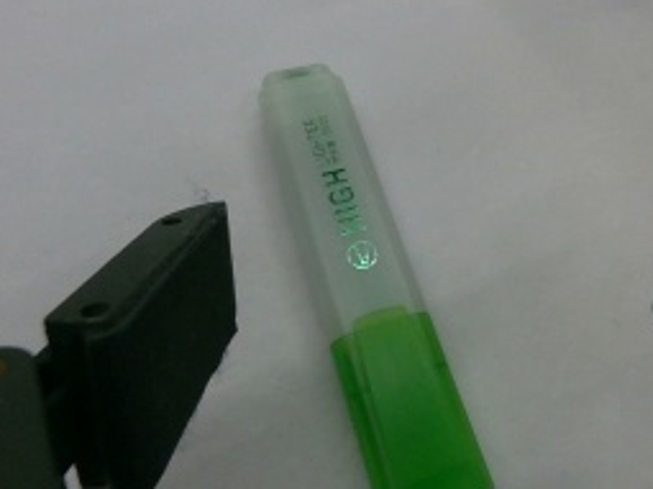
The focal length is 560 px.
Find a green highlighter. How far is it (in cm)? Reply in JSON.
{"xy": [408, 413], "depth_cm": 11.6}
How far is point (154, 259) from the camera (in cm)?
7.5
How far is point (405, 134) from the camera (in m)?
0.169
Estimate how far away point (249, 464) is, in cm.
11.9
